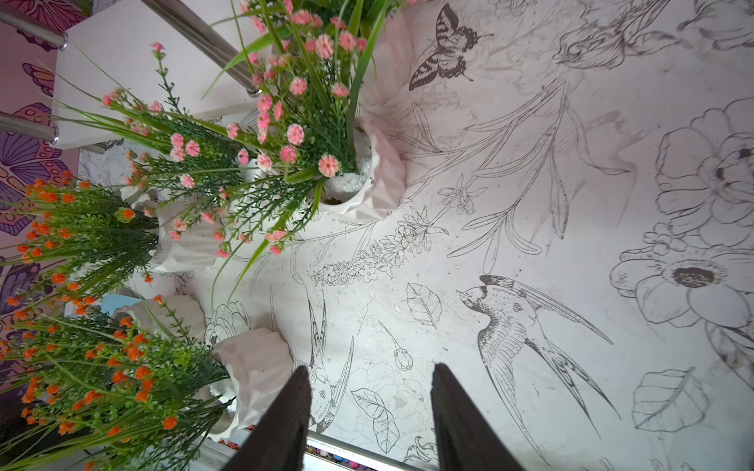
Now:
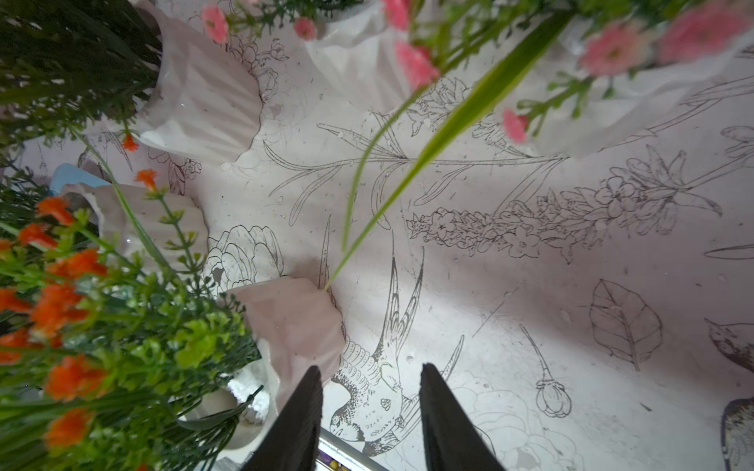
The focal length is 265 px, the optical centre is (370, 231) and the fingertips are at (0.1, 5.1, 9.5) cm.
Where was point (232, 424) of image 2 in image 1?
[216, 414]
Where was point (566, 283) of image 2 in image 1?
[393, 290]
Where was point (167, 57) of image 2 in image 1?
[162, 227]
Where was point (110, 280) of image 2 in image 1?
[149, 344]
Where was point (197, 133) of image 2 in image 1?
[185, 258]
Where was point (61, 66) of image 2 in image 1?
[114, 256]
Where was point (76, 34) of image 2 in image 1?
[119, 238]
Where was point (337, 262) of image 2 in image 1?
[279, 312]
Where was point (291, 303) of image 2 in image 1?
[248, 342]
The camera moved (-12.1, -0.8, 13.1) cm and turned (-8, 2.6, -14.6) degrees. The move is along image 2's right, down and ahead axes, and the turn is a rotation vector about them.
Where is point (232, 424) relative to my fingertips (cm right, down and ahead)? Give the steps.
Same point in image 1: (216, 414)
Lens distortion: small
Without the rotation = (216, 414) rotated by (8, -2.6, 14.6) degrees = (176, 326)
Disparity in y = 326 - 424 = -98 px
Pixels from centre = 326 - 231 = 95 px
Depth = (focal length * move down - pixels from centre * move ahead) / disparity = (265 * (-0.8) - 95 * 13.1) / (-98) = (-212 - 1244.5) / (-98) = -1456.5 / (-98) = 14.9 cm
Right of the camera ~ -7.8 cm
Down from the camera ~ 10.2 cm
Offset = (right, down, depth) - fingertips = (-7.8, 10.2, 14.9) - (0.1, 5.1, 9.5) = (-7.9, 5.1, 5.4) cm
Between the fingers? no
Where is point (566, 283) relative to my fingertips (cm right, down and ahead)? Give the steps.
Same point in image 1: (393, 290)
Lens distortion: small
Without the rotation = (393, 290) rotated by (8, -2.6, 14.6) degrees = (370, 255)
Disparity in x = 370 - 566 = -196 px
Pixels from centre = 370 - 370 = 0 px
Depth = (focal length * move right - pixels from centre * move ahead) / disparity = (265 * (-12.1) - 0 * 13.1) / (-196) = (-3206.5 - 0) / (-196) = -3206.5 / (-196) = 16.4 cm
Right of the camera = (x - centre x) * depth / focal length = (566 - 370) * 16.4 / 265 = 12.1 cm
Down from the camera = (y - centre y) * depth / focal length = (283 - 231) * 16.4 / 265 = 3.2 cm
Offset = (right, down, depth) - fingertips = (12.1, 3.2, 16.4) - (0.1, 5.1, 9.5) = (12.0, -1.9, 6.9) cm
Between the fingers? no
